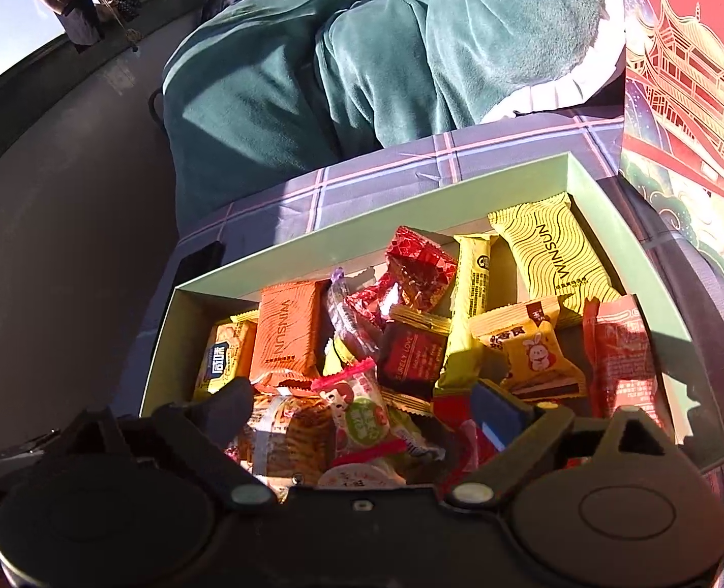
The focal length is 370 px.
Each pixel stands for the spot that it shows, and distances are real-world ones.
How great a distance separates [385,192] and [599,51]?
0.894ft

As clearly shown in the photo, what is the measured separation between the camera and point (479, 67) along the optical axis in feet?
1.196

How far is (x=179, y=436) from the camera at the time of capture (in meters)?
0.074

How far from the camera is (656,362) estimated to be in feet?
0.586

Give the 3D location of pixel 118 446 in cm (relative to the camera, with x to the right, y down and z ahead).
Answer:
(-5.2, 3.3, 6.4)

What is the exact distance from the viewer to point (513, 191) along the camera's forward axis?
0.273 meters

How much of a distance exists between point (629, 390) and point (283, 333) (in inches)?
9.86

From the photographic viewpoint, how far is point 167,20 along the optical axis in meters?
1.116

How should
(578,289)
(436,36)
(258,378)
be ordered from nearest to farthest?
(578,289), (258,378), (436,36)

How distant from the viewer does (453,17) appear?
0.340 metres

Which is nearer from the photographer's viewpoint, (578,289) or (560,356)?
(560,356)

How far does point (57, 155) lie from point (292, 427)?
1.067 metres

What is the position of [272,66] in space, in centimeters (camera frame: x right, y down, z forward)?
(-13.6, -34.6, 49.2)

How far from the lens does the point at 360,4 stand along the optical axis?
508mm

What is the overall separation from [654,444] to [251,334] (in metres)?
0.305

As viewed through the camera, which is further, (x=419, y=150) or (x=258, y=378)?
(x=419, y=150)

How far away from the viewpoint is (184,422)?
0.082m

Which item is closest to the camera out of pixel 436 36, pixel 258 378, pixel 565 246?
pixel 565 246

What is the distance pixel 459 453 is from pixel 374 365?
7.6 centimetres

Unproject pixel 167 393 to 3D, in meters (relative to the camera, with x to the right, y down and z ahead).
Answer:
(-0.173, 0.089, 0.297)

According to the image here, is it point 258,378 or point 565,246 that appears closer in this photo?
point 565,246

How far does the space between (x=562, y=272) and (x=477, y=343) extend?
7.7 cm

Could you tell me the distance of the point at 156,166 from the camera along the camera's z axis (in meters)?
1.137
